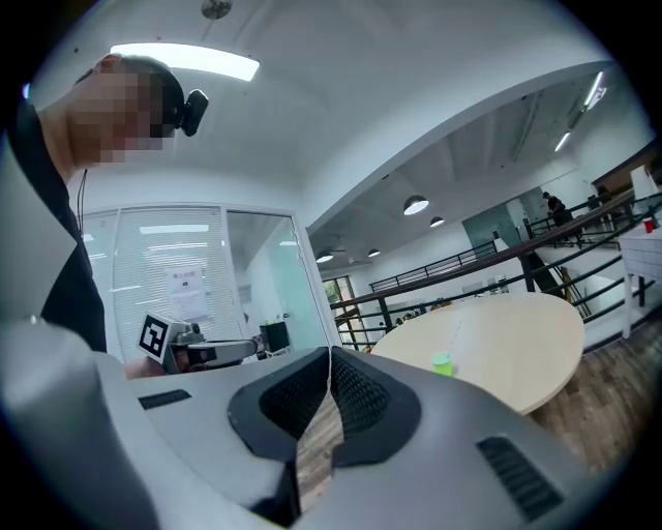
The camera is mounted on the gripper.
measured depth of the spot at (370, 203): 5.0 metres.
the spot at (306, 266) ↔ the spot at (370, 203) distance: 4.0 metres.
nearer item, the spot at (364, 151) vs the spot at (412, 182): The spot at (364, 151).
more distant: the spot at (428, 180) or the spot at (306, 266): The spot at (428, 180).
the spot at (443, 348) to the spot at (412, 182) straight line: 5.4 metres.
